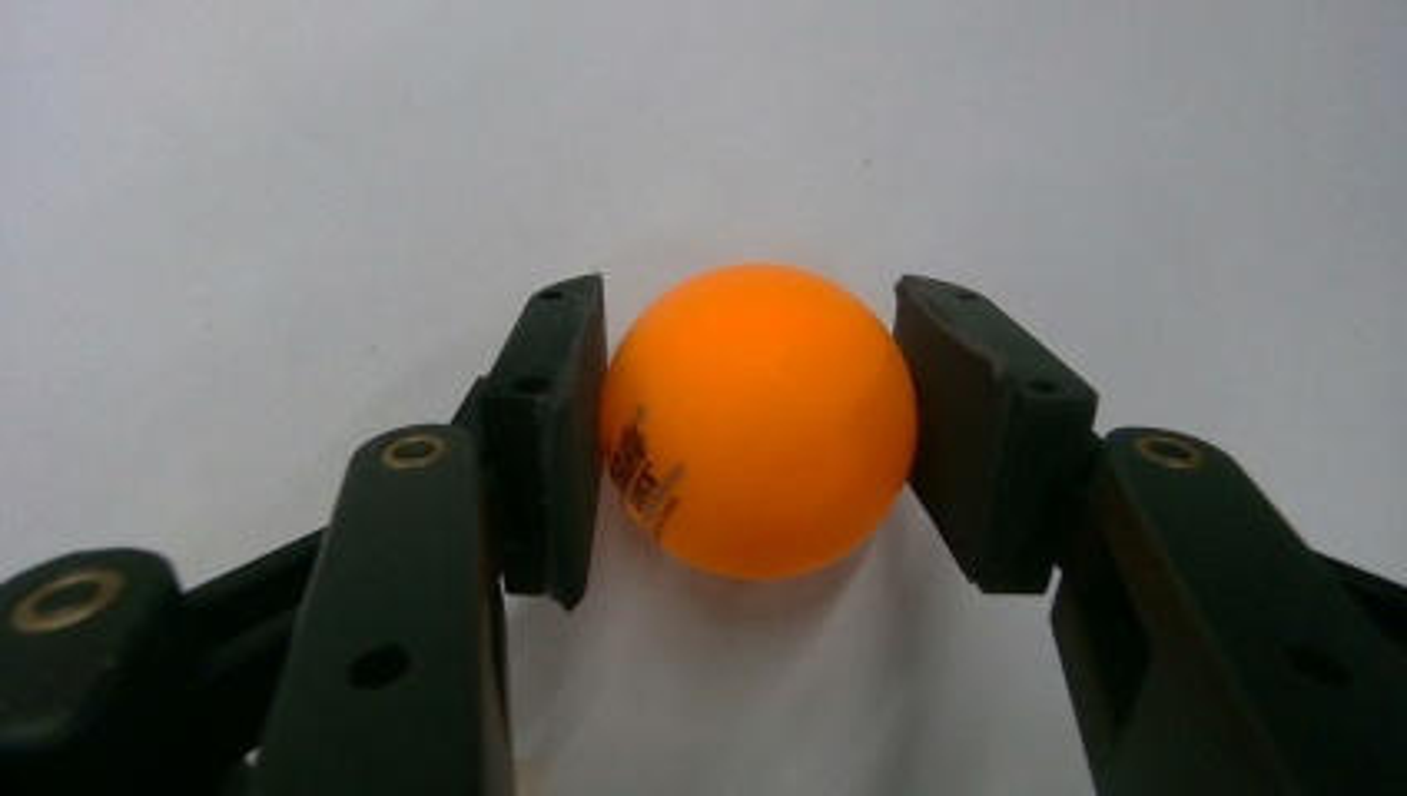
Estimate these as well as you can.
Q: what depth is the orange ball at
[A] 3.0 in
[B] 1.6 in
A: A
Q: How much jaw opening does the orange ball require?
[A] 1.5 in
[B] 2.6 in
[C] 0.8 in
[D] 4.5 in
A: A
